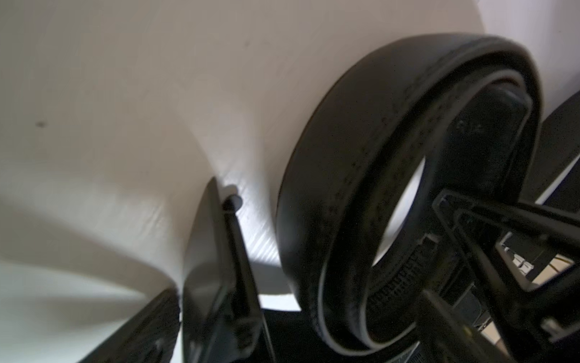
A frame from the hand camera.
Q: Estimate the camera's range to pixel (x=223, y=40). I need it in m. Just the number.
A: 0.065
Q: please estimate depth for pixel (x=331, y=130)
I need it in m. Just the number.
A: 0.082
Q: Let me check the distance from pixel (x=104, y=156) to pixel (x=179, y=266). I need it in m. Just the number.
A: 0.048
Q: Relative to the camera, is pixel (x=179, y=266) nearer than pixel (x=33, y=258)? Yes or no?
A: no
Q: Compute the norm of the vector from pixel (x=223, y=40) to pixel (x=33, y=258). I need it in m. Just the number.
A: 0.078
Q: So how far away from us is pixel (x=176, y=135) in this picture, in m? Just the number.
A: 0.072
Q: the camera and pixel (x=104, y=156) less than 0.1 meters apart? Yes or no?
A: yes
